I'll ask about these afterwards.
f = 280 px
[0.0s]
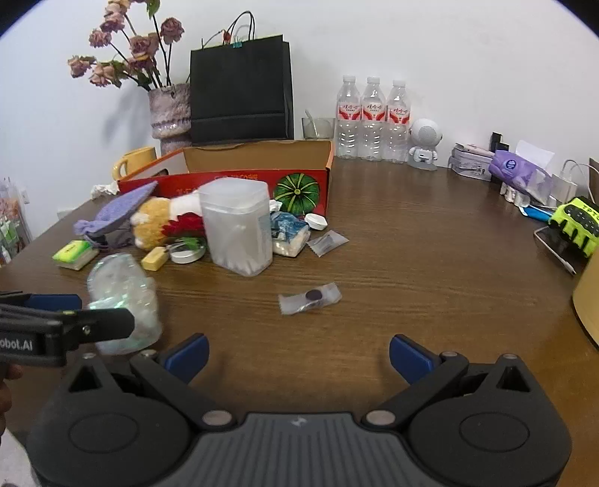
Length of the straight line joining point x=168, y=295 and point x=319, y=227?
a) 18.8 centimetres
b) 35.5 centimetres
a) 18.8 centimetres
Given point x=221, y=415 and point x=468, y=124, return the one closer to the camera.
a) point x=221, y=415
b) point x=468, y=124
a) point x=221, y=415
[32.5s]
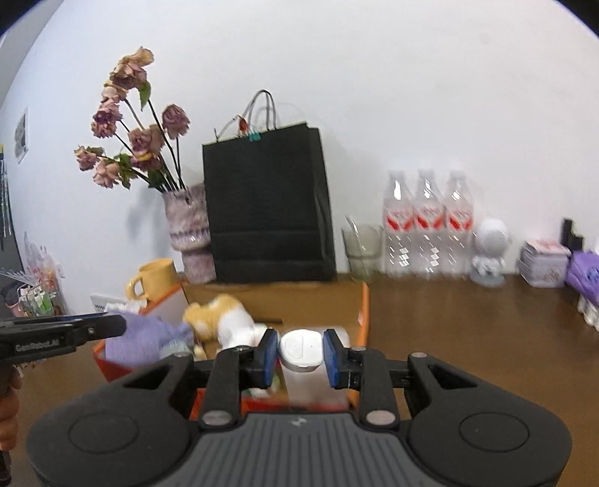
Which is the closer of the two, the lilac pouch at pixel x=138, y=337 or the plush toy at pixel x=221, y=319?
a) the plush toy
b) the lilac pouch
b) the lilac pouch
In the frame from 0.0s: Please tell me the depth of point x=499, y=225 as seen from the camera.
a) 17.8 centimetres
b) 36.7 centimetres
b) 36.7 centimetres
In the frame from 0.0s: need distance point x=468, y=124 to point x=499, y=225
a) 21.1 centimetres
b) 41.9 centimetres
b) 41.9 centimetres
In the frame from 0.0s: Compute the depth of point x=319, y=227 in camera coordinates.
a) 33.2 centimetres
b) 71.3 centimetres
a) 33.2 centimetres
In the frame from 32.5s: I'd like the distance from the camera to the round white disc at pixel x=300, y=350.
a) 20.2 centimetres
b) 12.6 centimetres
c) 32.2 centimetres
b) 12.6 centimetres
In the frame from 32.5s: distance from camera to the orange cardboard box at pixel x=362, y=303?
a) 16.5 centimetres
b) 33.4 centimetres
b) 33.4 centimetres
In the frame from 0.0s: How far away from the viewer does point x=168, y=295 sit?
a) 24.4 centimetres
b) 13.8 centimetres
a) 24.4 centimetres
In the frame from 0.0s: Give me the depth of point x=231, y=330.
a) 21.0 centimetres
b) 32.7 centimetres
a) 21.0 centimetres
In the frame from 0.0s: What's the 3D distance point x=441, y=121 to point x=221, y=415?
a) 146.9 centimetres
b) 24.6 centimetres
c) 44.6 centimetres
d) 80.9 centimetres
d) 80.9 centimetres
